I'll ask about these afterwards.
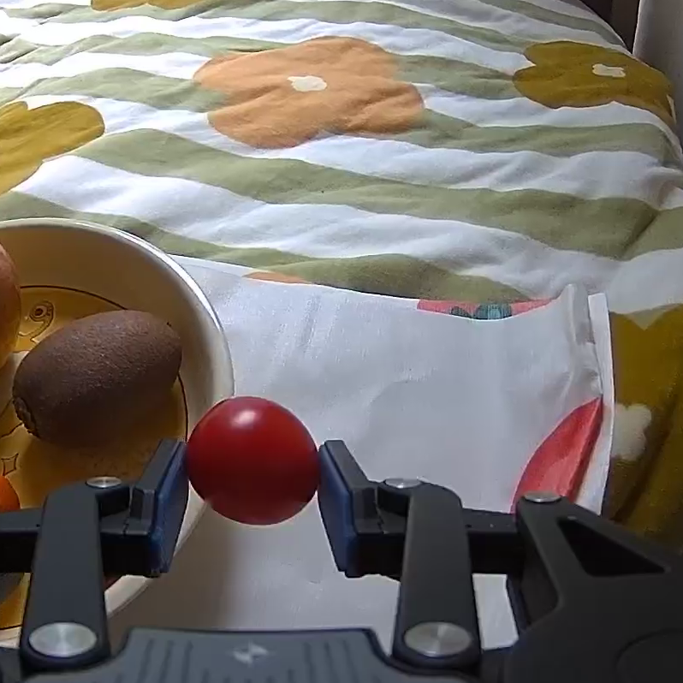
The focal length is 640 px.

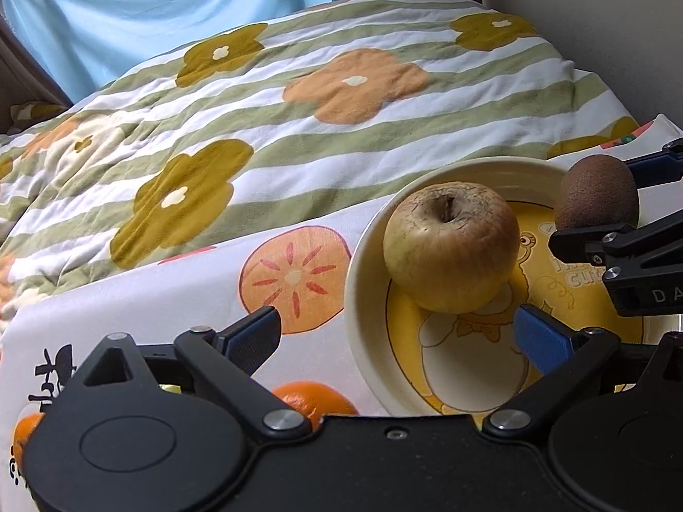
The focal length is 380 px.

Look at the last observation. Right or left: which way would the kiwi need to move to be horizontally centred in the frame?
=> left
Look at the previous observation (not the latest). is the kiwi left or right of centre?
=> left
